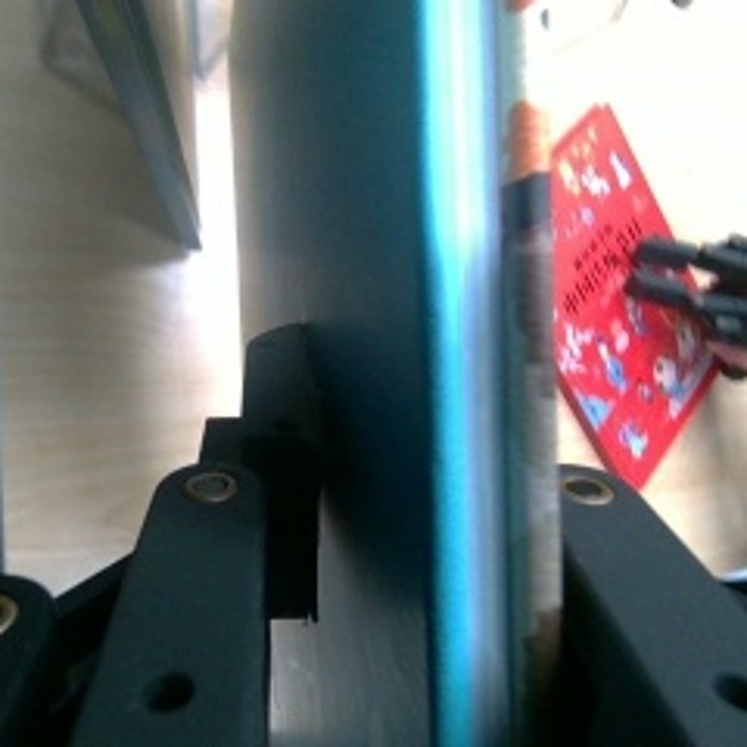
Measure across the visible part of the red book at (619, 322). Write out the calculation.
Physical size ≈ 25.5 cm
Opposite edges: (557, 140), (664, 452)
Apparent size = √((664 - 557)² + (452 - 140)²) = 330 px
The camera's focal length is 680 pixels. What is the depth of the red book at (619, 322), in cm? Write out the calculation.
Distance = focal length · physical size / apparent size = 680 · 25.5 / 330 = 52.5 cm
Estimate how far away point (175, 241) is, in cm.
35.4
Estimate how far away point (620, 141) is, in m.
0.513
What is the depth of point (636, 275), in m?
0.482
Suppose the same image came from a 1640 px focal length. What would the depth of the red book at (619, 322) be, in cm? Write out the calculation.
Distance = focal length · physical size / apparent size = 1640 · 25.5 / 330 = 126.7 cm
